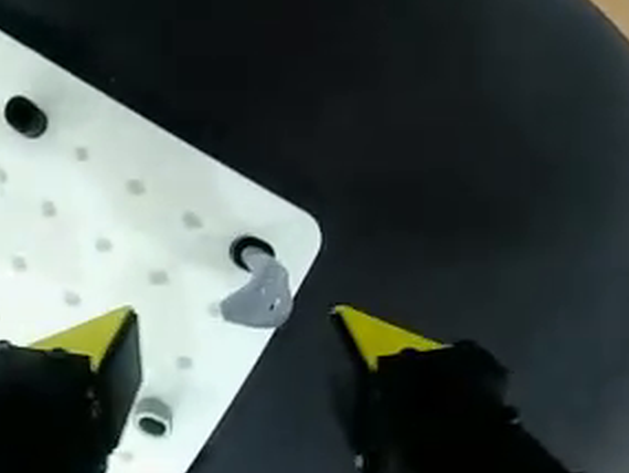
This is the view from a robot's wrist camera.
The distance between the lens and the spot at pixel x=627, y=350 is 211 millimeters.
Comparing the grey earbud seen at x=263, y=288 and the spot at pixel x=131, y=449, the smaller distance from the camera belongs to the grey earbud seen at x=263, y=288.
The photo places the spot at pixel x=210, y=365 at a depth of 142 millimeters.
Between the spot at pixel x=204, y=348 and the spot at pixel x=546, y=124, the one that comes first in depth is the spot at pixel x=204, y=348.
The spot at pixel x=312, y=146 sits 155 millimeters from the camera.
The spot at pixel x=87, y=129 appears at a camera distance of 128 millimeters.
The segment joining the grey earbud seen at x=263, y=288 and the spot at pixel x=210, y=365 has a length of 45 millimeters.
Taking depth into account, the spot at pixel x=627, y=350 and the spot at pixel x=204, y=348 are 221 millimeters apart.
